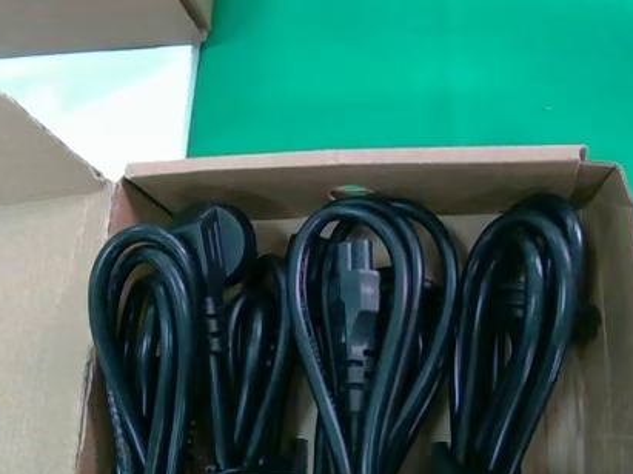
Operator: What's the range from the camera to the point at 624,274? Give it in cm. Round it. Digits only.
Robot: 20
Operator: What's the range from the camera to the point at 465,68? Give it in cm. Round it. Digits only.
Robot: 27
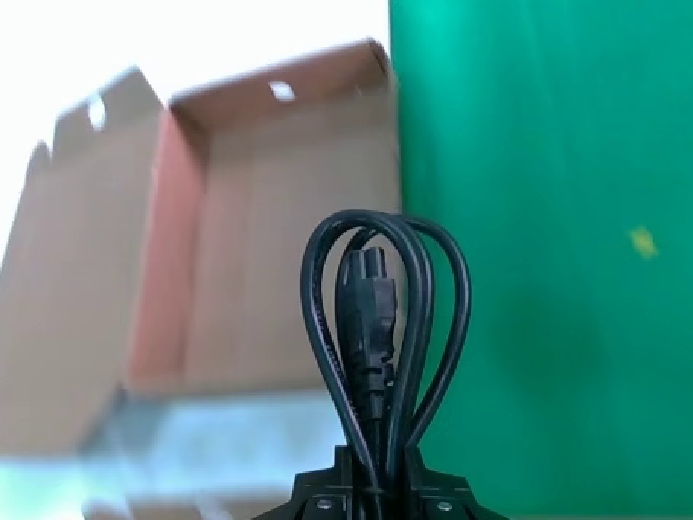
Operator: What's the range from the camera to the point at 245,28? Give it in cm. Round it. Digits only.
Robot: 52
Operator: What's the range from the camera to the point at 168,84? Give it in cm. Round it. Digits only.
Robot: 53
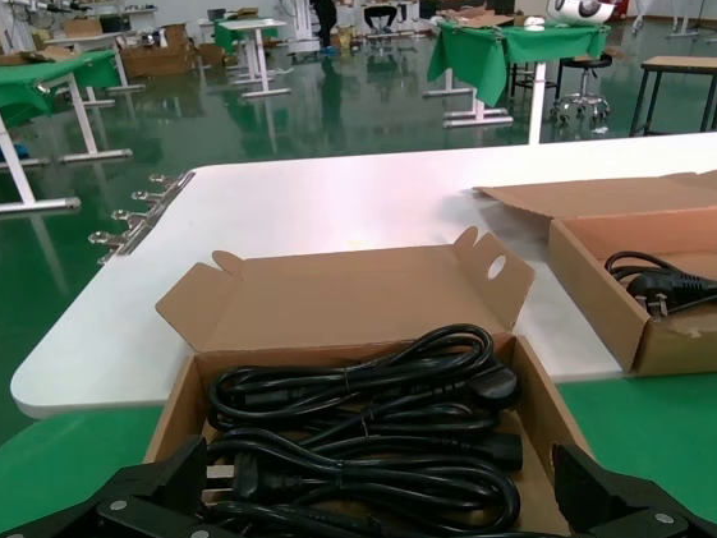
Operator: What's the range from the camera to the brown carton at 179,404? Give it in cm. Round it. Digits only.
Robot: 33
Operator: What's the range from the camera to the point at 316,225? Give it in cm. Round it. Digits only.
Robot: 63
